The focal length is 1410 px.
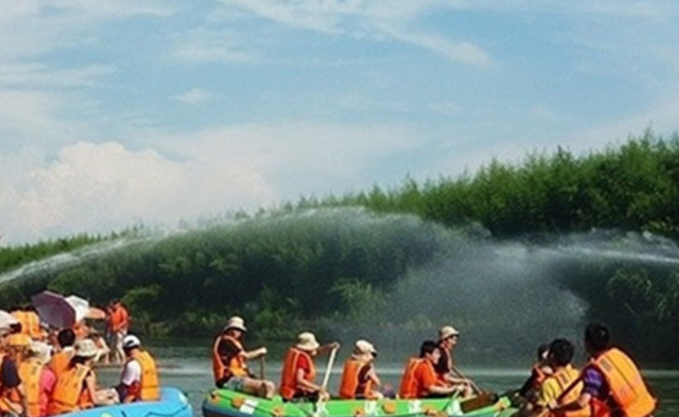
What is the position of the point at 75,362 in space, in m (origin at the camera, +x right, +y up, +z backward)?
(-3.46, -2.03, -18.51)

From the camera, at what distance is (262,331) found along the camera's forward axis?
59.2 meters

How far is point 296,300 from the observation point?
59.4 m

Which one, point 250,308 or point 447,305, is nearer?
point 447,305

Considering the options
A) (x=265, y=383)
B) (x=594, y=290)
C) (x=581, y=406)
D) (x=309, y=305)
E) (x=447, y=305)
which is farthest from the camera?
(x=309, y=305)

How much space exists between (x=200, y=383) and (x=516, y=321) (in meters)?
17.6

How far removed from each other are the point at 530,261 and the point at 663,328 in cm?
749

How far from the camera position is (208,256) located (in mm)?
62803

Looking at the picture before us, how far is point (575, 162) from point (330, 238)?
15215mm

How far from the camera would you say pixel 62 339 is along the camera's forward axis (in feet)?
68.1

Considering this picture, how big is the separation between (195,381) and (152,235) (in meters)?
37.2

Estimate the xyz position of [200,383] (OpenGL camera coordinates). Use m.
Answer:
(-2.96, -3.71, -30.01)

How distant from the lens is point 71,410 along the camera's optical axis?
18273 mm

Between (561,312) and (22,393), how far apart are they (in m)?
28.5

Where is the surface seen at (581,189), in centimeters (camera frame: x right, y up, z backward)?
(750, 59, -4402)

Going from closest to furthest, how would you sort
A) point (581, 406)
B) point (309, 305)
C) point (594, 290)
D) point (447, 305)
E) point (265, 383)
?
point (581, 406) → point (265, 383) → point (594, 290) → point (447, 305) → point (309, 305)

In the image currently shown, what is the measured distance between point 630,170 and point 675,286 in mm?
4520

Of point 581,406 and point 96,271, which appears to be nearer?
point 581,406

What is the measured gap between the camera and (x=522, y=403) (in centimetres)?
1748

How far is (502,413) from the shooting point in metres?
19.1

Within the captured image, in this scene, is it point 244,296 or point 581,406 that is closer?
point 581,406

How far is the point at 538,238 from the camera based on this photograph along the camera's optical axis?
46032 mm

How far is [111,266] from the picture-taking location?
68.2 meters
